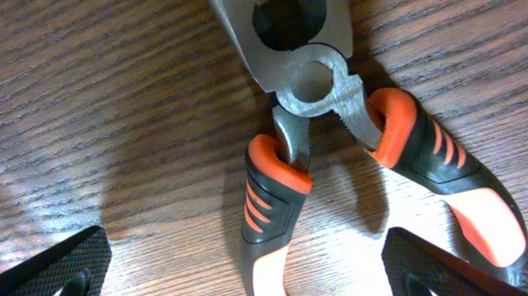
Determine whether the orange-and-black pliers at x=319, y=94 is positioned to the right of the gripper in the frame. yes
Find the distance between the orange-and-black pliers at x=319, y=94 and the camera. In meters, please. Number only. 0.062
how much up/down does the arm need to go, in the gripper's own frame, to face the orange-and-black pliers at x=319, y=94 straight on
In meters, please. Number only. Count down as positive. -0.054
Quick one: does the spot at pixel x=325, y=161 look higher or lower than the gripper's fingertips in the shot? higher
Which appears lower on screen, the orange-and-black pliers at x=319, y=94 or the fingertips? the fingertips
